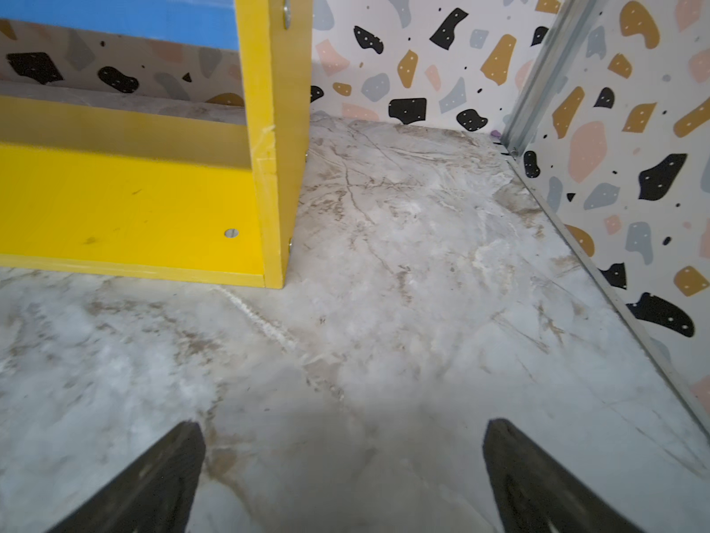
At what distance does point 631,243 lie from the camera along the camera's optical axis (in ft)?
1.013

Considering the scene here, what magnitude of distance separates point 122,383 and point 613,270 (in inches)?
17.05

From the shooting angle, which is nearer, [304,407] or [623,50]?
[304,407]

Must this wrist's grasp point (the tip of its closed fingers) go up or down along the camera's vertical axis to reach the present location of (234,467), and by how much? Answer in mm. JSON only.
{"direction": "down", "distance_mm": 36}

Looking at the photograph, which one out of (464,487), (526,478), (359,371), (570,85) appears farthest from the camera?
(570,85)

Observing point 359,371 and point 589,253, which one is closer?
point 359,371

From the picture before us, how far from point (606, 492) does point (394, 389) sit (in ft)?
0.366

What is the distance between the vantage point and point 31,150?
0.801 feet

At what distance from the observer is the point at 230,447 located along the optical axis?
14.1cm

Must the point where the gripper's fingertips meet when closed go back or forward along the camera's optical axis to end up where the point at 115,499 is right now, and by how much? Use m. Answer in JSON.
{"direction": "back", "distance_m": 0.033}

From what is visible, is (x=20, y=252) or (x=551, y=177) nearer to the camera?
(x=20, y=252)

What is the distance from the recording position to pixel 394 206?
285mm

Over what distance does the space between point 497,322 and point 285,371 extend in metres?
0.146

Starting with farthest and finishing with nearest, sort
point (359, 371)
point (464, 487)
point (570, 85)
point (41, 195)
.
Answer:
point (570, 85) > point (41, 195) > point (359, 371) > point (464, 487)

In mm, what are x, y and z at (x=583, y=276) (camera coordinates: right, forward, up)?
(192, 257, -7)

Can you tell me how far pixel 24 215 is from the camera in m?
0.200

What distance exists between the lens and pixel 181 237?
8.10 inches

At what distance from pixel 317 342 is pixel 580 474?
151 mm

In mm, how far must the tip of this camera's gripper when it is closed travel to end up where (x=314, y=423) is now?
65

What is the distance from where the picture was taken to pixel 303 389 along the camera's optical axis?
0.163 metres

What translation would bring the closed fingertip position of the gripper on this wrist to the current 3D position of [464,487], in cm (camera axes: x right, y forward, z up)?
(5.5, 5.0, -4.8)

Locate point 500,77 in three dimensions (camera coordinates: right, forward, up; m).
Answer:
(0.201, 0.418, 0.244)

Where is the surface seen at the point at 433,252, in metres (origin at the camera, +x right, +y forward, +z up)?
(0.065, 0.249, 0.011)

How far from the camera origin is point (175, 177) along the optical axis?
246mm

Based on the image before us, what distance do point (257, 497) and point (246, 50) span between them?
0.556 ft

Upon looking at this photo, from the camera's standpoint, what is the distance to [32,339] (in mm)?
158

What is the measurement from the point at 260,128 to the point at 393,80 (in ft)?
1.149
